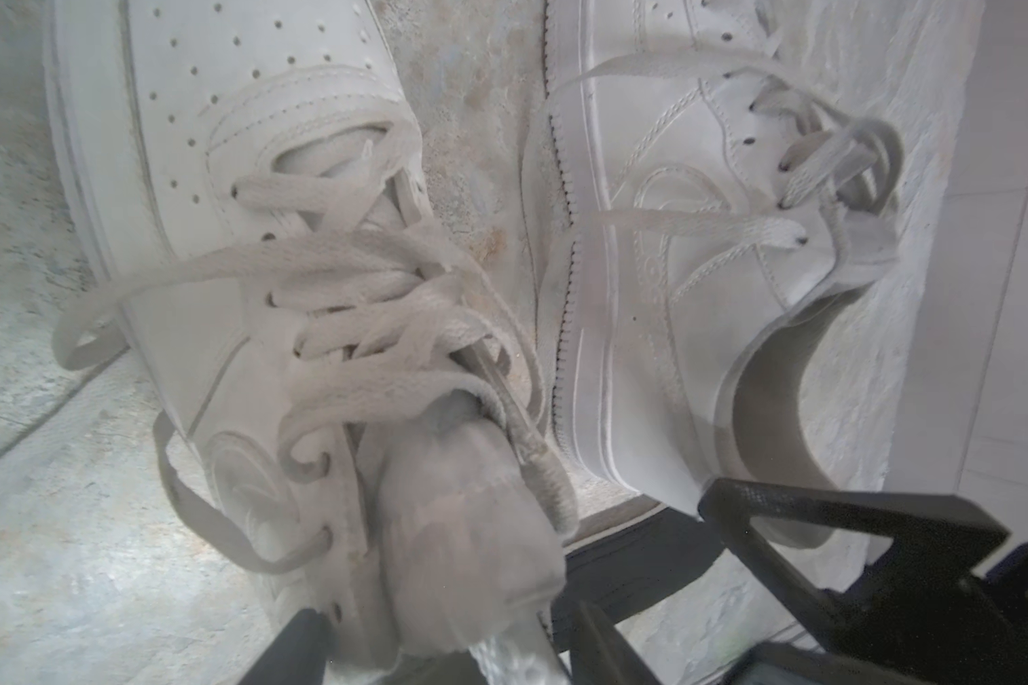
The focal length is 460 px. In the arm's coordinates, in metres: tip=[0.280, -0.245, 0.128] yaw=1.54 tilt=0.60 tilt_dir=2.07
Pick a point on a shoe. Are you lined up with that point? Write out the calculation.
Shoe: pixel (730, 186)
Where the gripper would land if lowered vertically: (315, 451)
Error right in the image ≈ 0.120 m
Error up in the image ≈ 0.095 m
Image right, in the arm's axes = (cos(yaw), sin(yaw)) = (cos(1.54), sin(1.54)) = (0.031, 1.000)
Image up, in the arm's axes = (-sin(yaw), cos(yaw)) = (-1.000, 0.031)
Move = error right × image right + error up × image up = 0.120 × (0.031, 1.000) + 0.095 × (-1.000, 0.031) = (-0.091, 0.123) m
Goal = tip + move = (0.280, -0.245) + (-0.091, 0.123) = (0.189, -0.122) m
Distance to move = √((-0.091)² + 0.123²) = 0.153 m
Lined up (within 0.02 m)? 0.153 ≥ 0.02, so no
